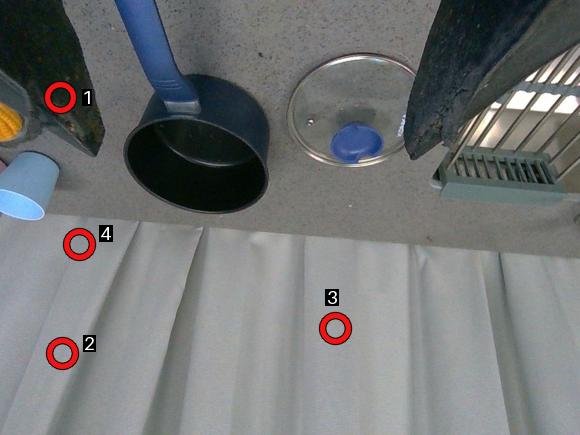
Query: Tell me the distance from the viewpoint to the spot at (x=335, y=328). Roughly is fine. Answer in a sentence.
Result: Judging by eye, the spot at (x=335, y=328) is 24in from the camera.
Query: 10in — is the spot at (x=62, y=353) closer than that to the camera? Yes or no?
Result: no
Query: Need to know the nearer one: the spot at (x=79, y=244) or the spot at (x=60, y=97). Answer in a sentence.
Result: Of the two, the spot at (x=79, y=244) and the spot at (x=60, y=97), the one nearest the camera is the spot at (x=60, y=97).
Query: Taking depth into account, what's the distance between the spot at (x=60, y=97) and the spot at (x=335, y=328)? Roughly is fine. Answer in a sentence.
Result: Between the spot at (x=60, y=97) and the spot at (x=335, y=328), the distance is 23in.
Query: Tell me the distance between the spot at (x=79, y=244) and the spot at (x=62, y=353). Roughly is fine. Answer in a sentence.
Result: The distance of the spot at (x=79, y=244) from the spot at (x=62, y=353) is about 8in.
